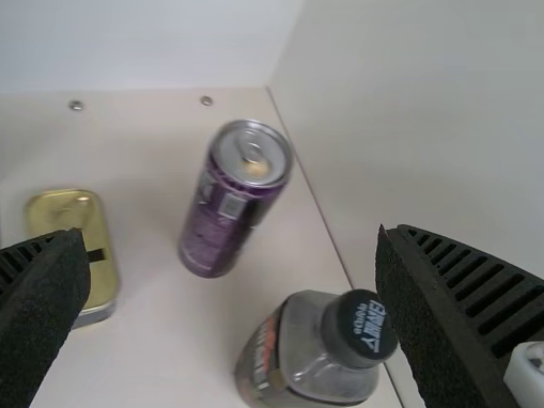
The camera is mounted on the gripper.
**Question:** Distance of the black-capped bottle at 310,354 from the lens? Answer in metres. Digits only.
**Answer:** 0.235

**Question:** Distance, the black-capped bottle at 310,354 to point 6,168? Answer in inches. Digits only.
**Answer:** 12.5

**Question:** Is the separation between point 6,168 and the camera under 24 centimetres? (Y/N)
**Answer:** N.

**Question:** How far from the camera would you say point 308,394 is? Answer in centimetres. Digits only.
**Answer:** 23.9

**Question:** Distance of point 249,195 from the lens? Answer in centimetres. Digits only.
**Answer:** 26.3

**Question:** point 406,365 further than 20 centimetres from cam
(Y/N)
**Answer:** Y.

